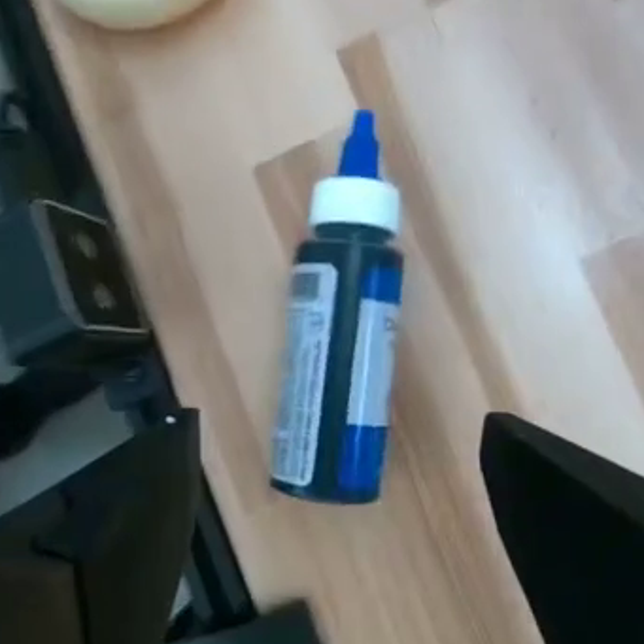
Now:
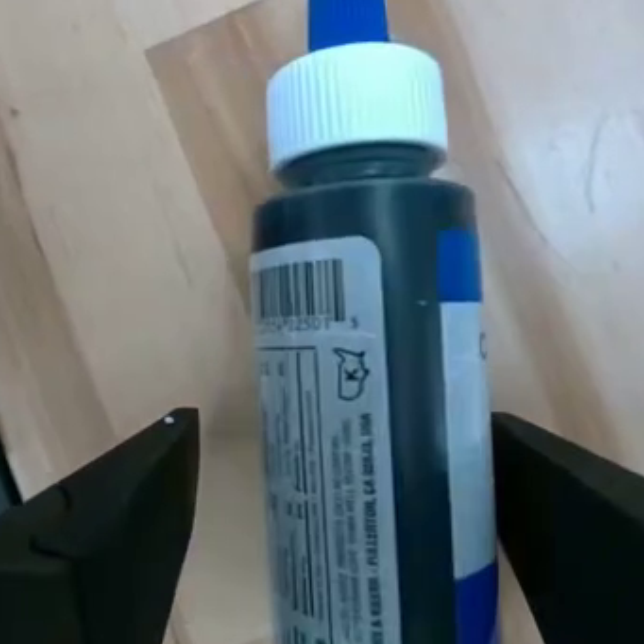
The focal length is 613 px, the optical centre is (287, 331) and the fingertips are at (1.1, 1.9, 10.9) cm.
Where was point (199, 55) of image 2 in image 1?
[279, 169]
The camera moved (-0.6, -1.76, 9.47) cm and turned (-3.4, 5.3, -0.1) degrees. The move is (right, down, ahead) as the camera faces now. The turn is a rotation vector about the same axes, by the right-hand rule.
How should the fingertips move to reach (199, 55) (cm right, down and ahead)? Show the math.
Match in image 1: (279, 169)
Lens distortion: small
With the camera's turn undone = (279, 169) rotated by (3.4, -5.3, 0.1) degrees = (222, 128)
Disparity in y = 128 - 55 = 73 px
Pixels from centre = 128 - 331 = -203 px
Depth = (focal length · move down - pixels from centre · move ahead) / disparity = (613 · (-1.76) - (-203) · 9.47) / 73 = (-1078.88 - (-1922.41)) / 73 = 843.53 / 73 = 11.6 cm
Right of the camera = (x - centre x) · depth / focal length = (199 - 287) · 11.6 / 613 = -1.7 cm
Down from the camera = (y - centre y) · depth / focal length = (55 - 331) · 11.6 / 613 = -5.2 cm
Offset = (right, down, depth) - fingertips = (-1.7, -5.2, 11.6) - (1.1, 1.9, 10.9) = (-2.8, -7.1, 0.7) cm
Between the fingers? no
